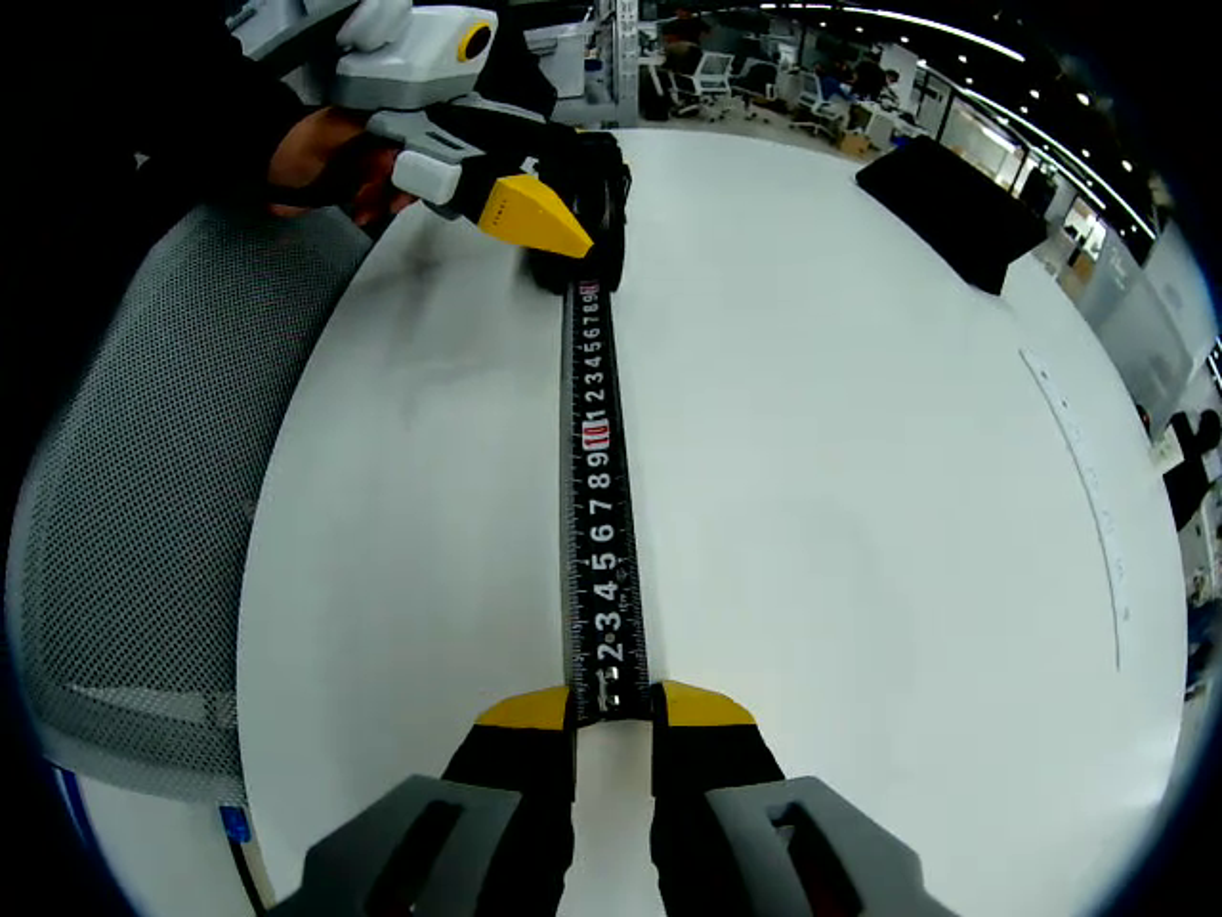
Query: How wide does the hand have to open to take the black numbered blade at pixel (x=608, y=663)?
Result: About 2.2 cm
